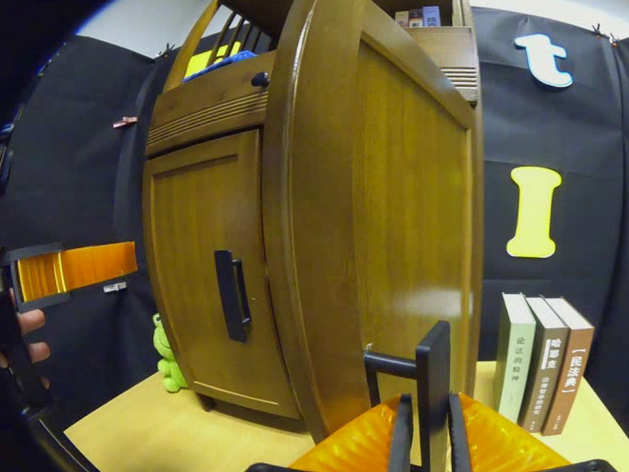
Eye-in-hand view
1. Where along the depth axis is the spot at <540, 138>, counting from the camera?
about 71.1 cm
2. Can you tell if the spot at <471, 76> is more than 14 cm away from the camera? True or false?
true
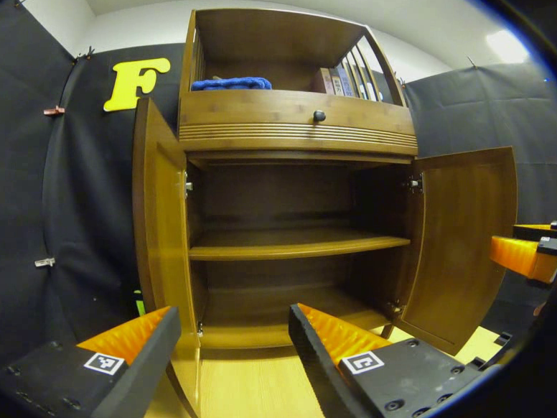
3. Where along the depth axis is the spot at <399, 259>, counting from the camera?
about 57.0 cm
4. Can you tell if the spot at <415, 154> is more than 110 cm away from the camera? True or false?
false
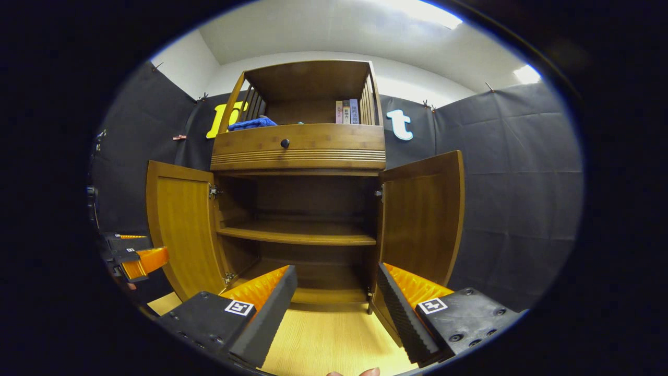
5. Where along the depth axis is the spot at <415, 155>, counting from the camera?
about 107.1 cm
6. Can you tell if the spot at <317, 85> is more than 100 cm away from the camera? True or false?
false
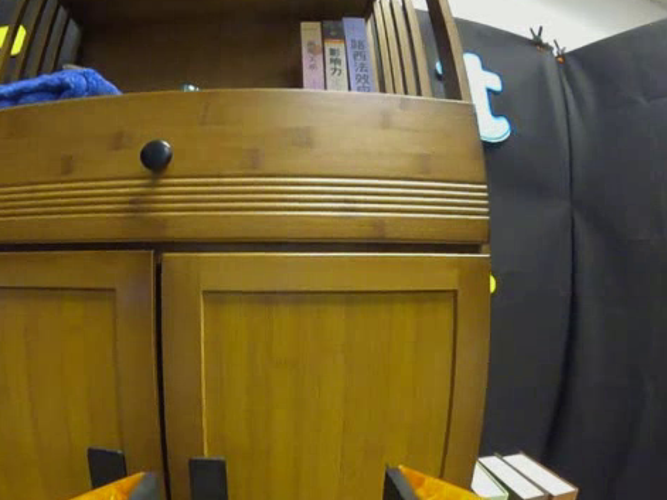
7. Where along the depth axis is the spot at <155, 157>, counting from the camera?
about 32.6 cm
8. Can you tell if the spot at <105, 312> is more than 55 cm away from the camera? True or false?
false
